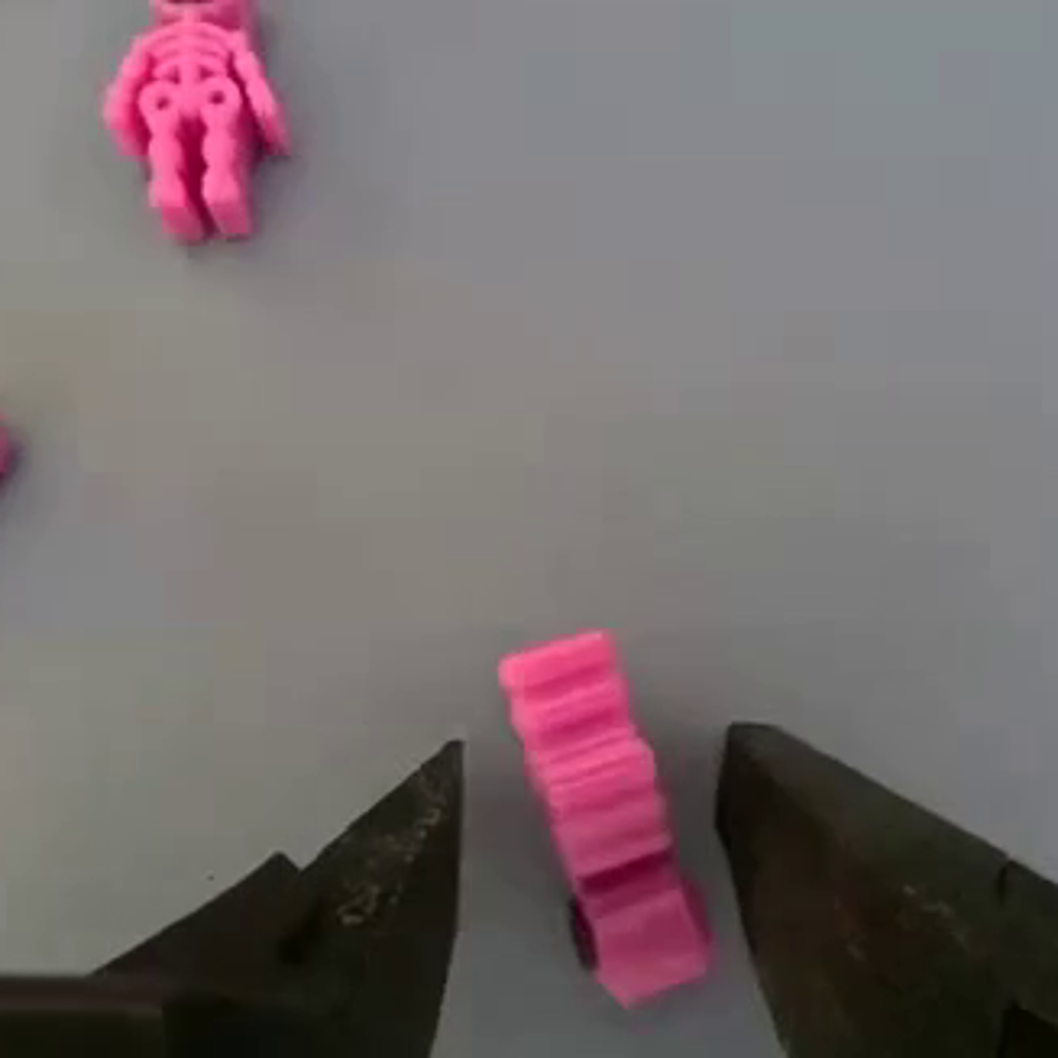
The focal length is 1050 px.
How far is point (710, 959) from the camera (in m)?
0.098
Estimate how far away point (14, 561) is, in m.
0.118
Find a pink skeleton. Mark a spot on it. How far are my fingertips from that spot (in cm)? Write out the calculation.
Where the fingertips would meet: pixel (579, 777), depth: about 11.0 cm
Pink skeleton: pixel (195, 118), depth: about 11.5 cm
Ahead = object depth - fingertip depth = 11.5 - 11.0 = 0.5 cm
Right of the fingertips: about -4.2 cm
Down from the fingertips: about -7.2 cm
Straight-line distance = sqrt(ahead^2 + right^2 + down^2) = sqrt(0.5^2 + (-4.2)^2 + (-7.2)^2) = 8.4 cm
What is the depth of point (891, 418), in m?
0.115
